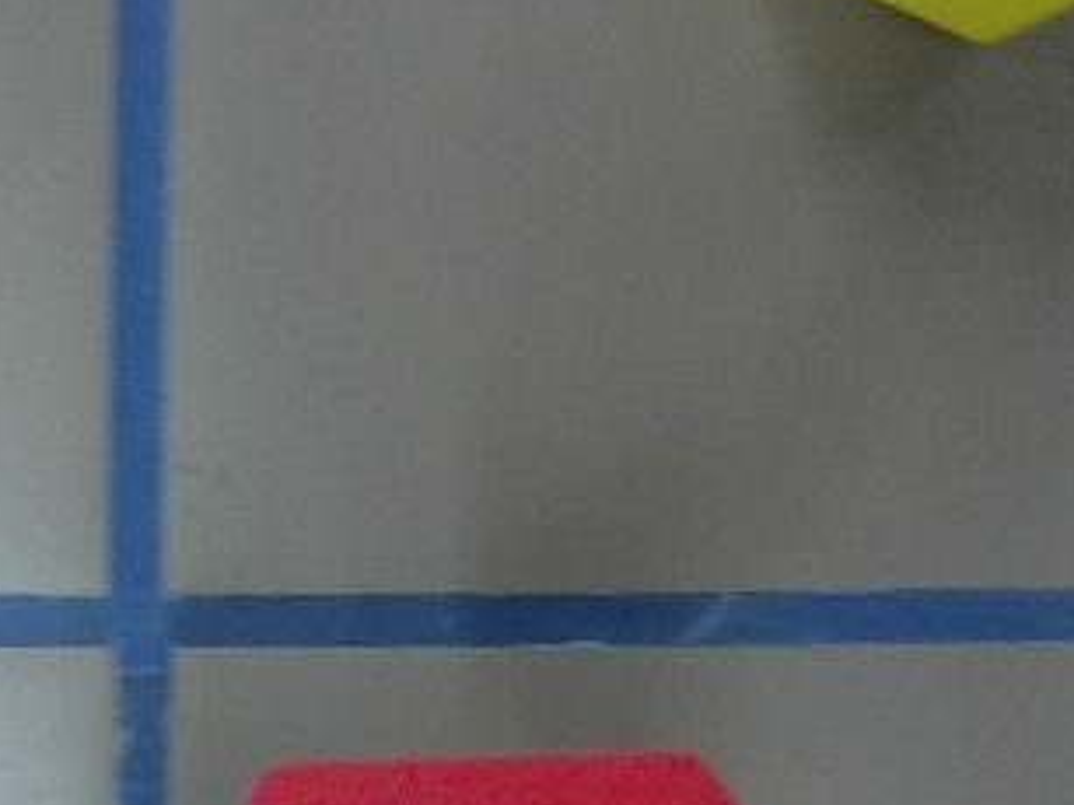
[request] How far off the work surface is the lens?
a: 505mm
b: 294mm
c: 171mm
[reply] b
